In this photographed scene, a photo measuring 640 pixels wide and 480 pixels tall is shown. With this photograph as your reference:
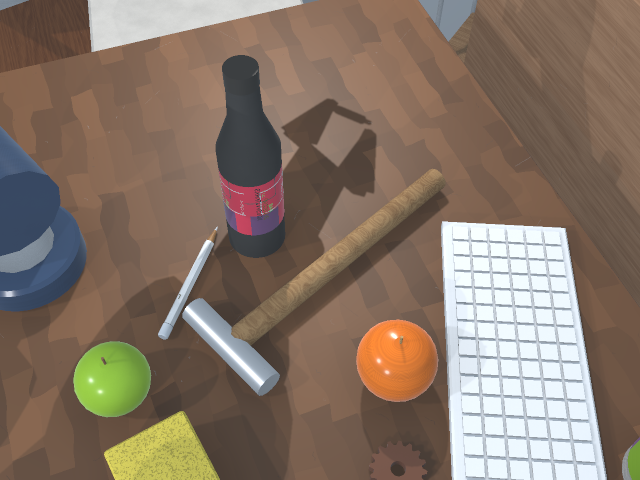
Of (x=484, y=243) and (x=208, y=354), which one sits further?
(x=484, y=243)

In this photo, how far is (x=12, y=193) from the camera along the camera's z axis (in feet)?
2.065

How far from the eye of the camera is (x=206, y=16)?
5.015 feet

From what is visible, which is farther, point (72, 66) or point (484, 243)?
point (72, 66)

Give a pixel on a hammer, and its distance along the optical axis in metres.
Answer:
(301, 288), 0.726 metres

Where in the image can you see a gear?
(397, 458)

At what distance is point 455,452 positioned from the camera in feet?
2.109

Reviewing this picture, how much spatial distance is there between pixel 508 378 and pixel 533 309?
8.1 centimetres

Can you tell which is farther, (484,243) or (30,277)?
(484,243)

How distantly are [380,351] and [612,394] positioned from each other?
229mm

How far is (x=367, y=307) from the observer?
74.3 cm

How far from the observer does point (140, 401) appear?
654 mm

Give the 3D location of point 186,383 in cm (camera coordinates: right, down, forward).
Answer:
(-12.4, 13.3, 69.3)

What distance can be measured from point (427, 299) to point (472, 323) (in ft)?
0.182

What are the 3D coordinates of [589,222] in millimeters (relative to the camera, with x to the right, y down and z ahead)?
(374, -24, 1035)

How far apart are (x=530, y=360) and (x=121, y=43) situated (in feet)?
3.611

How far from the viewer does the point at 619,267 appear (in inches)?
39.29

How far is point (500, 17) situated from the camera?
3.617 feet

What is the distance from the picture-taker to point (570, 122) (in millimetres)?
1010
